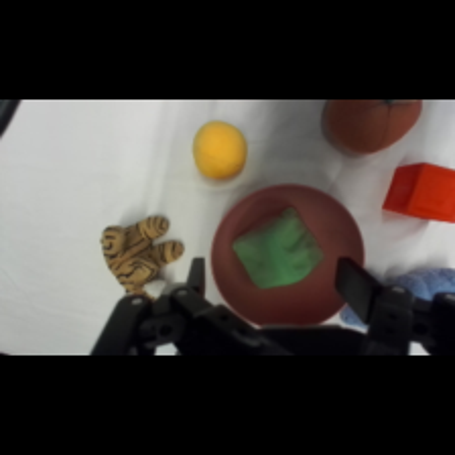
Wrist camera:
**How much distance lies between the pink bowl at (236, 281) and the yellow ball at (220, 151), point to point (centimetres)? Answer in JSON.**
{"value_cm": 16.6}

**I need the width of the yellow ball. (Unit: centimetres) Answer in JSON.**
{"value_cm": 6.1}

**How far is the red block from me, looking through this camera (centimetres)? Answer in JSON.**
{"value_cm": 28.0}

**depth check: the striped toy tiger vs the yellow ball, which is farther
Answer in JSON.**
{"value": "striped toy tiger"}

